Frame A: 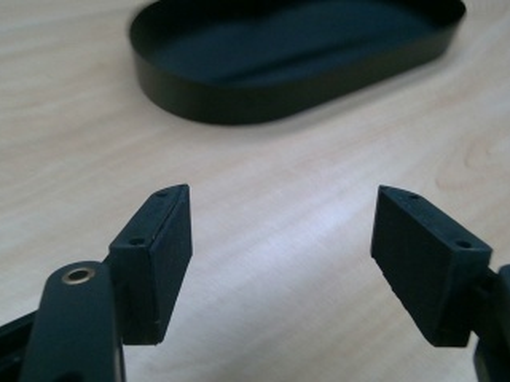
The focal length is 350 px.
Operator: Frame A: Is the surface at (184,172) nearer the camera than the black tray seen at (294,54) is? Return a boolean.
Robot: true
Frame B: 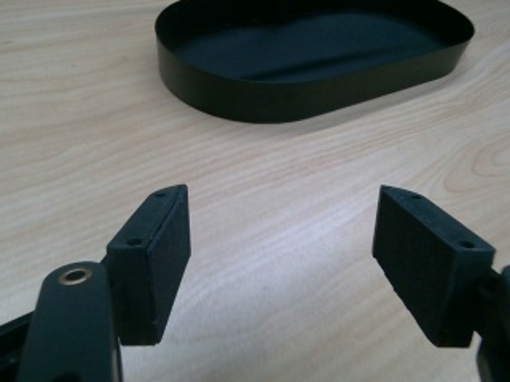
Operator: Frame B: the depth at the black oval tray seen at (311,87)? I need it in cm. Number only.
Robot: 22.6
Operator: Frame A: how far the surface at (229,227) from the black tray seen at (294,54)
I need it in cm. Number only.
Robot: 17.5
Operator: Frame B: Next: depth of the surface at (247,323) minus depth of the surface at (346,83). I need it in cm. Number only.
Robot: -9.9
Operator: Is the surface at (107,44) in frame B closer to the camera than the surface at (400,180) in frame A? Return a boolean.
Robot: false
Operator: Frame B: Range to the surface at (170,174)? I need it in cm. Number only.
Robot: 19.4
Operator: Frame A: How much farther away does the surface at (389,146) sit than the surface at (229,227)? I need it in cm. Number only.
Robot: 4.4
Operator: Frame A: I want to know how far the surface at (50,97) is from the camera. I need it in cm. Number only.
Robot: 23.9
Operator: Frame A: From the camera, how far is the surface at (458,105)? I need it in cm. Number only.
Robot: 25.2
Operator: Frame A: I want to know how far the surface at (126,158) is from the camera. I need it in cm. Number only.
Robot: 20.4
